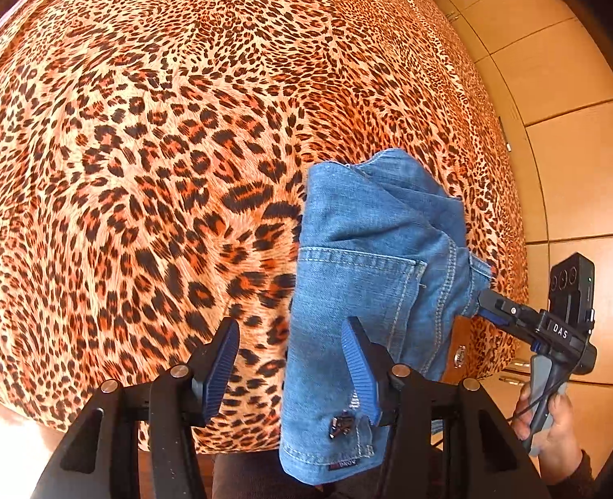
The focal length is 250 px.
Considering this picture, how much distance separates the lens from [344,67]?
0.760 ft

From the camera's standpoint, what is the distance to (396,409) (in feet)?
0.205

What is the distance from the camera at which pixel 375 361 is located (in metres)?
0.086

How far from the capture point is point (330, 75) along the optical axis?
0.224 meters

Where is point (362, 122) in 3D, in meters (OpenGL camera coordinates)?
(0.059, 0.131, -0.232)

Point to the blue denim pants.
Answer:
[363,284]

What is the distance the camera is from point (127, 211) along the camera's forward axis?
0.474 feet

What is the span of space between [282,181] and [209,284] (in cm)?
9.6

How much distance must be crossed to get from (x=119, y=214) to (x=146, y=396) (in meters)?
0.137

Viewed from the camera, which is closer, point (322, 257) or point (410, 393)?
point (410, 393)

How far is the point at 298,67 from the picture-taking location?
210 mm

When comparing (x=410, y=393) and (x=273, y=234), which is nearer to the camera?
(x=410, y=393)

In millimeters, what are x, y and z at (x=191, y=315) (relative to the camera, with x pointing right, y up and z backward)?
(-79, -45, -156)

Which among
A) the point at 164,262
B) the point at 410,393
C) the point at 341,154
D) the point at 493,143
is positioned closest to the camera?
the point at 410,393

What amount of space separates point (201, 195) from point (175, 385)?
13.7 cm

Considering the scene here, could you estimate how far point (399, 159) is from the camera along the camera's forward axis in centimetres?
21.6

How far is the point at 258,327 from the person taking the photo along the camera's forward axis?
0.569ft

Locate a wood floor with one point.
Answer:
[2, 438]

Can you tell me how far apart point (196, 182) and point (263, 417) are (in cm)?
19.2

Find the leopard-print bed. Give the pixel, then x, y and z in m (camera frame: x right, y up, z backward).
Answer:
(140, 154), at (-0.125, 0.074, -0.150)
